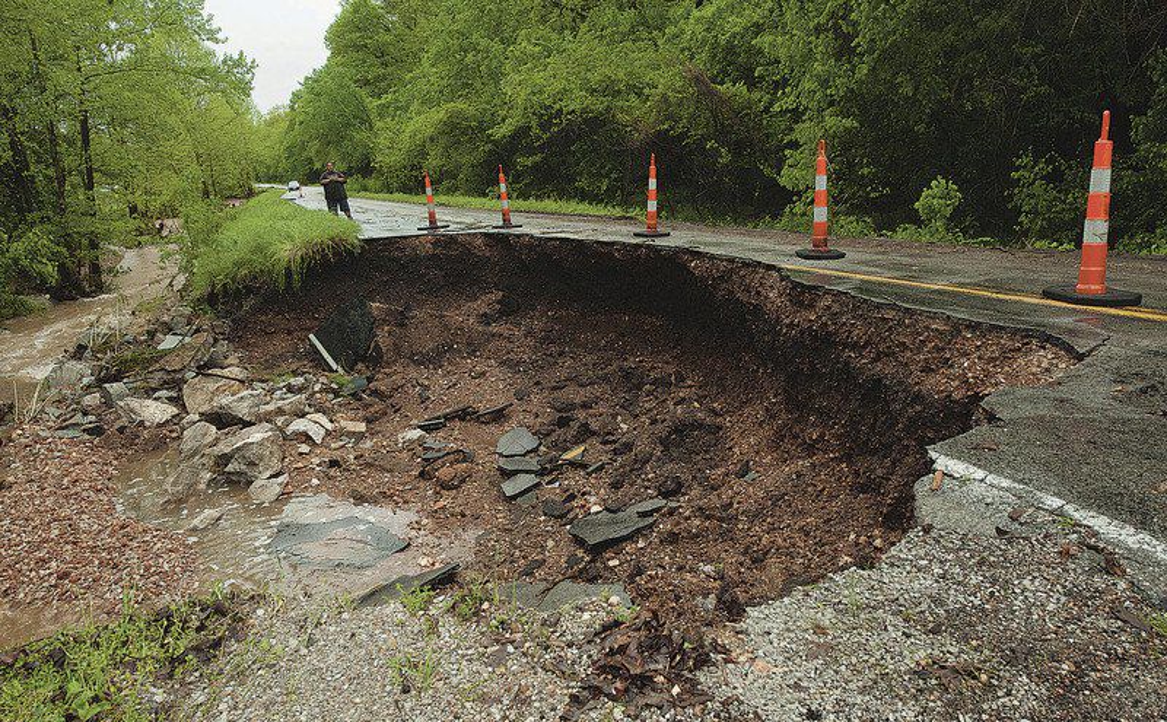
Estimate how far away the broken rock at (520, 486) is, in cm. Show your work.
Endpoints: (502, 494), (536, 475)
Real size: about 35.2 cm
Apparent size = sqrt((536 - 502)^2 + (494 - 475)^2) = 39 px
Focal length: about 640 px
Distance from the camera = focal length * real size / apparent size = 640 * 35.2 / 39 = 577.6 cm
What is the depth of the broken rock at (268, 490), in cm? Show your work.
Endpoints: (247, 492), (286, 484)
Real size: about 38.7 cm
Apparent size = sqrt((286 - 247)^2 + (492 - 484)^2) = 40 px
Distance from the camera = focal length * real size / apparent size = 640 * 38.7 / 40 = 619.2 cm
